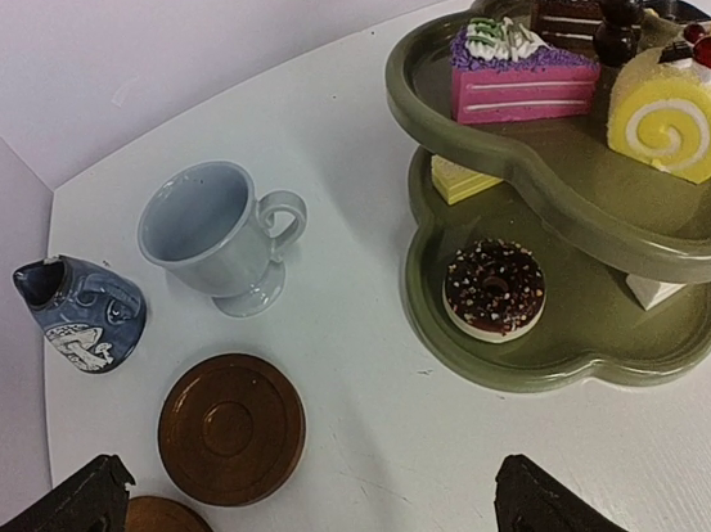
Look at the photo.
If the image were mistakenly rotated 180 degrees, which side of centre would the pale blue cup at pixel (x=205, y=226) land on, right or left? right
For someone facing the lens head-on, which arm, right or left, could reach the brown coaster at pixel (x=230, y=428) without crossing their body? right
